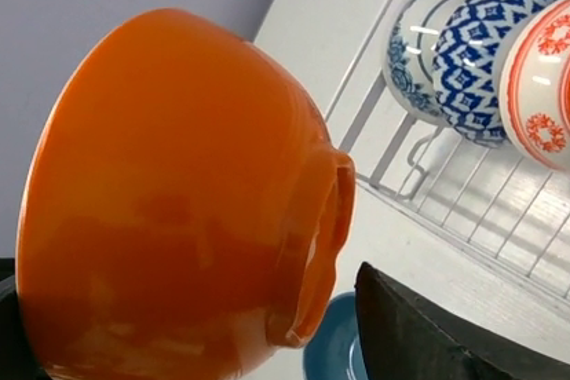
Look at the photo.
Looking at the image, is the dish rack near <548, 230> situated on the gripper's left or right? right
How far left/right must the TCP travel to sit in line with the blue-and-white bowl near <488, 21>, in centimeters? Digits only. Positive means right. 17.2
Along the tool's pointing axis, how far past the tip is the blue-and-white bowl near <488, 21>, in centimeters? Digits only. 22.9
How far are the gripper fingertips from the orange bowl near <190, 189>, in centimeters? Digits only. 3.9
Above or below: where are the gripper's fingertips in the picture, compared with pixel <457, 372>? above
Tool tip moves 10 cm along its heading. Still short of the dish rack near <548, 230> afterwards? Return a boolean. true
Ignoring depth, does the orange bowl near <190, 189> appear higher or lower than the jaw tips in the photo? higher
